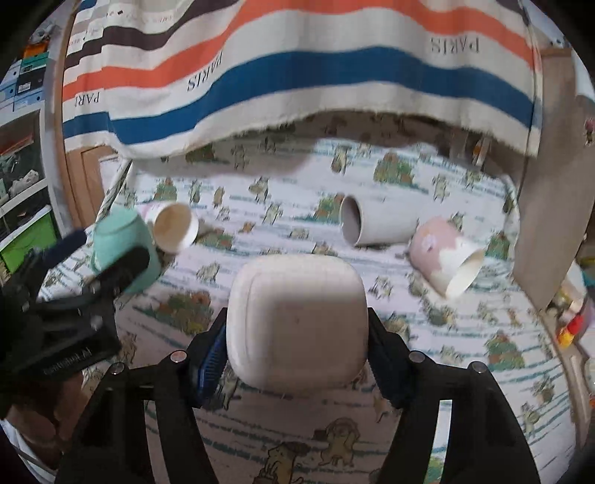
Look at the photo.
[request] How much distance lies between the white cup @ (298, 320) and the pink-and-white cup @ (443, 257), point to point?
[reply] 23.5 centimeters.
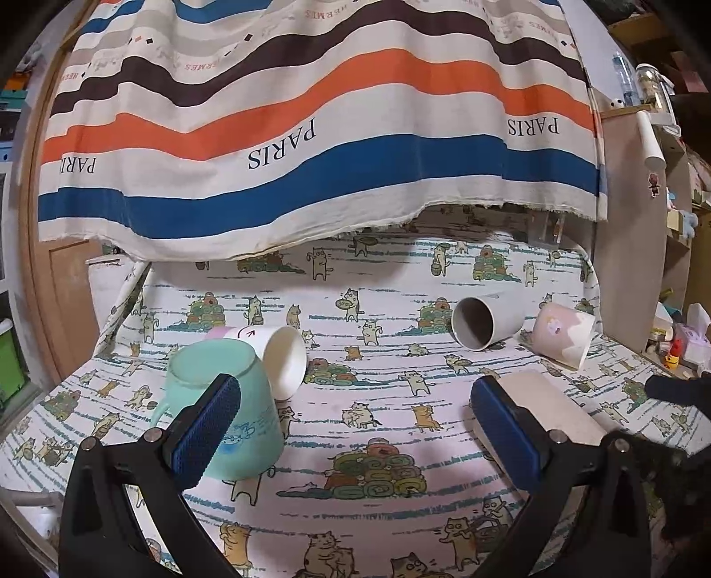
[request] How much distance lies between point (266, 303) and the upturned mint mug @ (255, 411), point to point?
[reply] 27.3 centimeters.
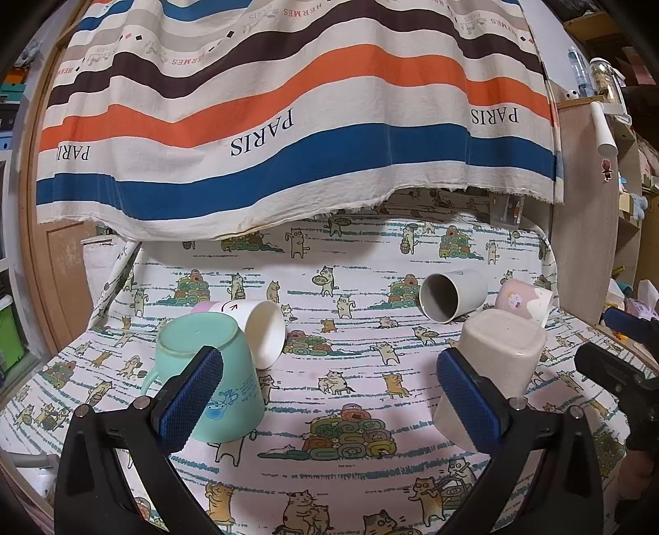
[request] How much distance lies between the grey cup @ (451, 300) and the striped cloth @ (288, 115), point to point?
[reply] 40.0 centimeters.
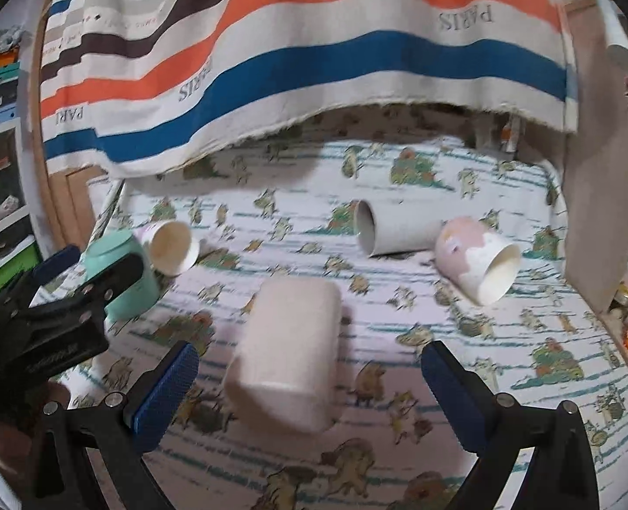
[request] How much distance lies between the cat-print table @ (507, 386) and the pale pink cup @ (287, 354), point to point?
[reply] 19.5 centimeters.
